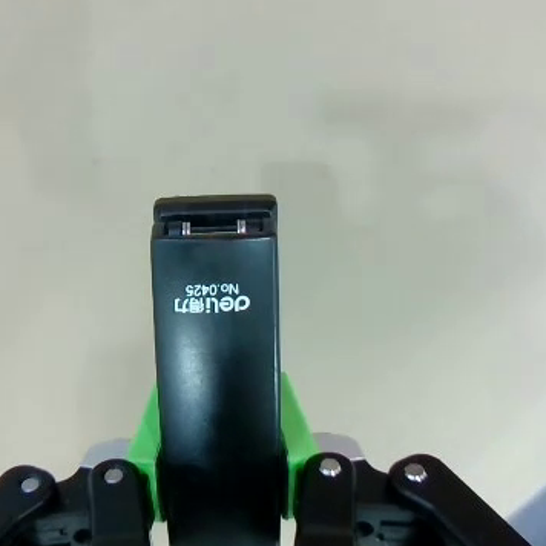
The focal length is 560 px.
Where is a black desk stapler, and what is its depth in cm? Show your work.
Position in the image: (215, 381)
Edge pixels: (158, 394), (281, 391)
Size in pixels = √((281 - 158)² + (394 - 391)²) = 123 px
Actual size ≈ 2.5 cm
Depth = focal length × actual size / size in pixels = 560 × 2.5 / 123 = 11.4 cm
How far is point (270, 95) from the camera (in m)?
0.27
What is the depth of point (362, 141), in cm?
27.4
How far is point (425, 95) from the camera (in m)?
0.27
